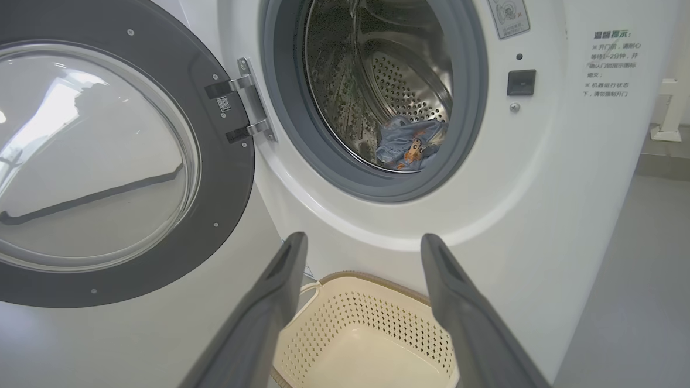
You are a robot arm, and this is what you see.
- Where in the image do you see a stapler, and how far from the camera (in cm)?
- I can't see the stapler here.
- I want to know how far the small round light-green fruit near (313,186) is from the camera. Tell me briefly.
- I can't spot any small round light-green fruit.
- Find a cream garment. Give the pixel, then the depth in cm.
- I'd need a view that shows the cream garment, and this one doesn't.
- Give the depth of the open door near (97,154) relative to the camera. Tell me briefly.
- The distance between the lens and the open door near (97,154) is 38.5 cm.
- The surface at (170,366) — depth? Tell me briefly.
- The distance between the lens and the surface at (170,366) is 60.7 cm.
